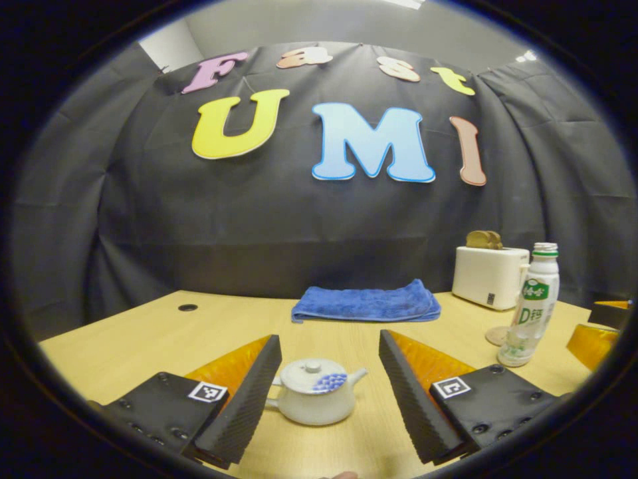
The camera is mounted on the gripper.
Which one is less deep in the scene, point 197,246 or point 410,347?
(A) point 197,246 (B) point 410,347
B
From where this photo was taken, how far away is point 270,364?
(A) 22.7 cm (B) 10.8 cm (C) 5.1 cm
B
Give the depth of point 470,296 relative to the camera.
(A) 13.2 cm (B) 24.8 cm (C) 46.4 cm
C
Which is further off, point 216,114 or point 164,348?
(A) point 216,114 (B) point 164,348
A
